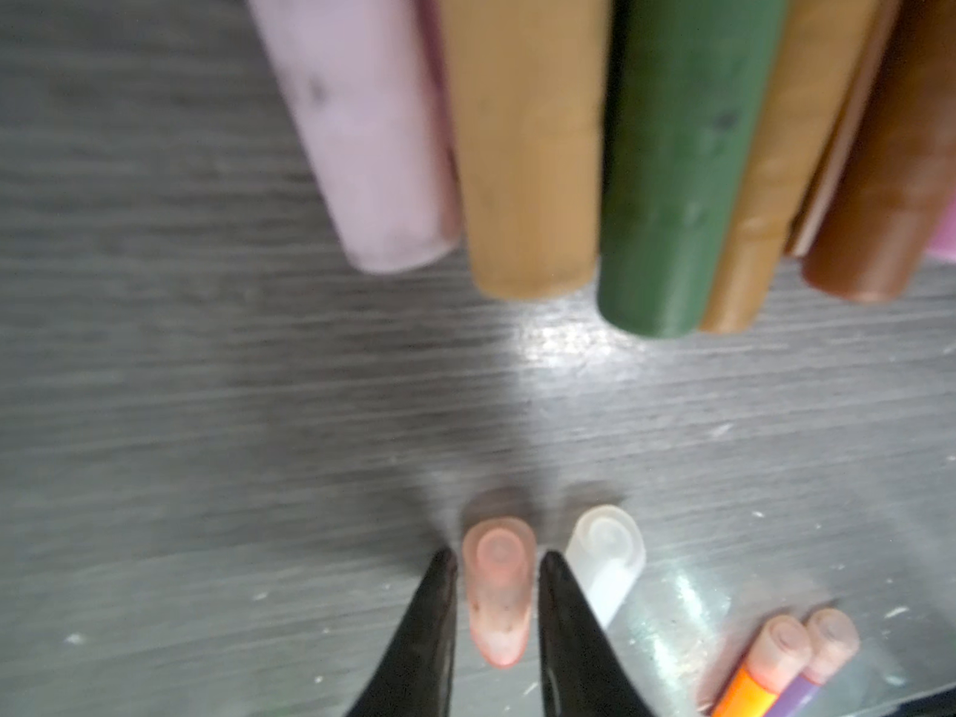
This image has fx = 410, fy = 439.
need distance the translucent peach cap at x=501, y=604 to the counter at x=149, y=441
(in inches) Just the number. 3
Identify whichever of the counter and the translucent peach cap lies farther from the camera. translucent peach cap
